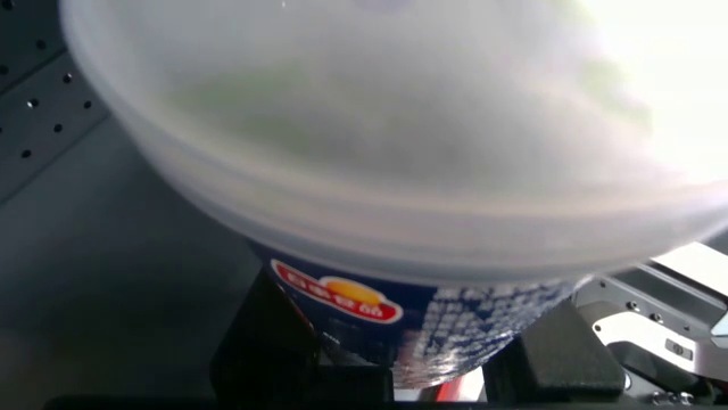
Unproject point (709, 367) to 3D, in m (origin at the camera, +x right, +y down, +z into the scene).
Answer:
(0.346, 0.159, 0.372)

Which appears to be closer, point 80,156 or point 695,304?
point 80,156

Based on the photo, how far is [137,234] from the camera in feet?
0.766

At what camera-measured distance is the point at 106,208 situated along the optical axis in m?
0.239

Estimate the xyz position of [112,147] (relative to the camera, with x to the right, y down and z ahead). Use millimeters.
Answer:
(-176, -43, 260)

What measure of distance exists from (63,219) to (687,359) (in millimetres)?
559

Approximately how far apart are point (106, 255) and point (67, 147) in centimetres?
8.7

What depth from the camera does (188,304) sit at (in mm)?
218

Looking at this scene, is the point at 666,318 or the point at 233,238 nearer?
the point at 233,238

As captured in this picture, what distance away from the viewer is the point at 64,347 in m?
0.203

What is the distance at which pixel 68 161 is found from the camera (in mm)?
250

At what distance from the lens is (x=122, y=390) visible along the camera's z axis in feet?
0.648

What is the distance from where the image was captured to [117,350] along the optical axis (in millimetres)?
205

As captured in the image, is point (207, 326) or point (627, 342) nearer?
point (207, 326)

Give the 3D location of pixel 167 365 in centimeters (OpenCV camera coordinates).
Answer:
(-10.7, 8.6, 20.3)

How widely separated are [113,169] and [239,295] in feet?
0.420

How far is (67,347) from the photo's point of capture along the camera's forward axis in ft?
0.666

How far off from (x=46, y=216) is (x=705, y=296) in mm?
612

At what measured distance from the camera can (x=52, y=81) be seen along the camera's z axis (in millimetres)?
228

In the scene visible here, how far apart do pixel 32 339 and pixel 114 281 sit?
0.047 meters
